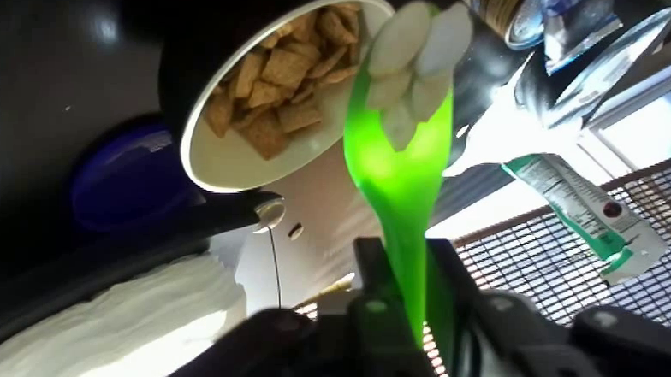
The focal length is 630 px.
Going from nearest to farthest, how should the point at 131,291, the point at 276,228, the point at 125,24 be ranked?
the point at 125,24, the point at 131,291, the point at 276,228

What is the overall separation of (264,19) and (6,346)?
242 millimetres

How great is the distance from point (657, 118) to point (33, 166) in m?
1.988

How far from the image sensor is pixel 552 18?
1.181ft

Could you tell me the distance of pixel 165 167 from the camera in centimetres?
36.7

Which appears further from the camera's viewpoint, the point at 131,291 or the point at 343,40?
the point at 131,291

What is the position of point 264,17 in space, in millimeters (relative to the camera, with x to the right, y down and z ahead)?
(-26, -62, 229)

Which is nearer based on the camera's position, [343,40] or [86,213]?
[343,40]

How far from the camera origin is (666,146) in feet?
6.232

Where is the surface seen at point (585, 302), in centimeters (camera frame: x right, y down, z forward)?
(54.3, 24.9, 140.4)

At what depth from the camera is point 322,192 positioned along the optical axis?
545 mm

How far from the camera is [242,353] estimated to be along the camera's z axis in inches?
4.24

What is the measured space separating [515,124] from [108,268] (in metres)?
0.474

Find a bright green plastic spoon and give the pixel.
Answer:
[401, 186]

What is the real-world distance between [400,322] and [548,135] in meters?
0.572

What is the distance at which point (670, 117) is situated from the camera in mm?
1966

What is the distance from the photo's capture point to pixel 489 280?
1363mm

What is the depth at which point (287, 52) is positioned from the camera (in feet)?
0.941
